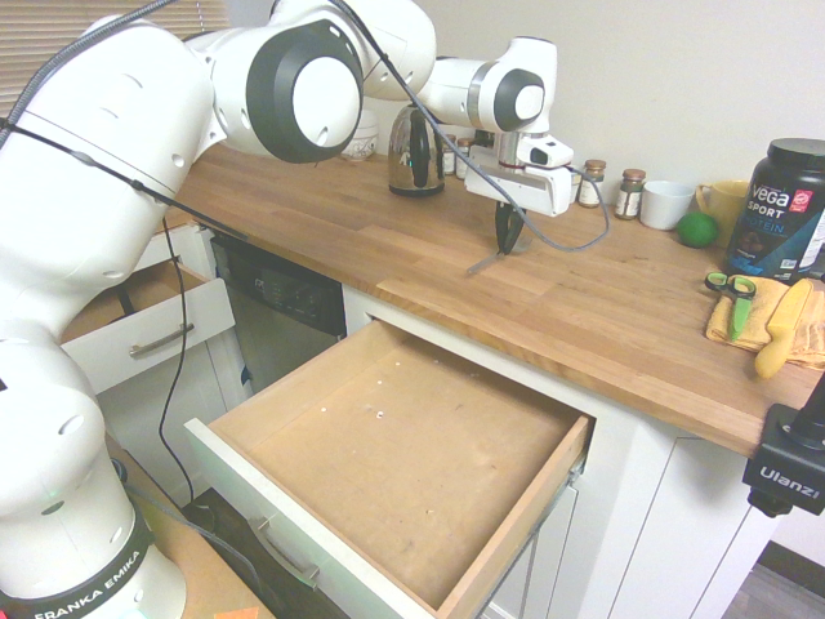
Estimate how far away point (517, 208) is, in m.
0.864
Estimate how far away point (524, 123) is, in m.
0.723
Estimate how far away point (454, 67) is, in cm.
73.1
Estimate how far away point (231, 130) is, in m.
0.434
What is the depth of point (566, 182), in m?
0.792
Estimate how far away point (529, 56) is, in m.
0.716
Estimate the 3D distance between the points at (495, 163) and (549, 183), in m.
0.111
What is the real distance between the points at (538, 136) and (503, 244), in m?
0.200
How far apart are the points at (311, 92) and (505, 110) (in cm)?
38.7
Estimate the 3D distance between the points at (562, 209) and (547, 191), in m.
0.038
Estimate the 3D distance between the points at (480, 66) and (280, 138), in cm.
41.9
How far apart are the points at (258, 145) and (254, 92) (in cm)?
5.4
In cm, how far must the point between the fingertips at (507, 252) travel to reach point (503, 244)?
2.1
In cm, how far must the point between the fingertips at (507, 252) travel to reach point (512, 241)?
2.9
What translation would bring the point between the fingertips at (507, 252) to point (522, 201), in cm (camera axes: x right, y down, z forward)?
1.0, -7.5, -8.3
